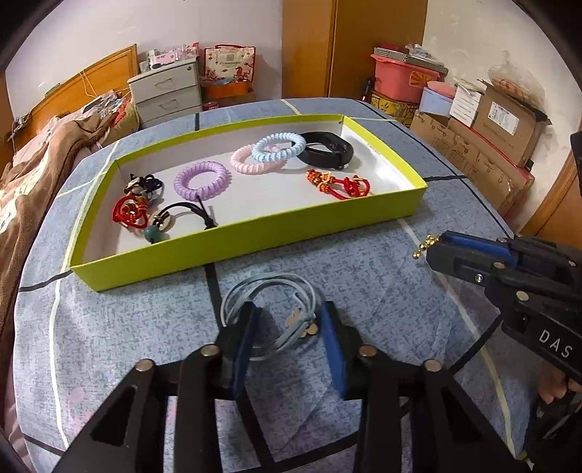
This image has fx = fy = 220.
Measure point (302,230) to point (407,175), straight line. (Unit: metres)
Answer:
Approximately 0.114 m
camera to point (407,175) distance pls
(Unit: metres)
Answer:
Approximately 0.170 m
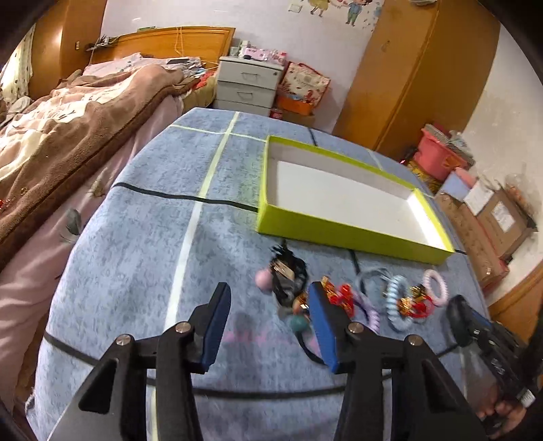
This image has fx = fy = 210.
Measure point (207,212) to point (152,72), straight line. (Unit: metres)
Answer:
Approximately 0.861 m
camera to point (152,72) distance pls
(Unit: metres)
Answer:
Approximately 0.569 m
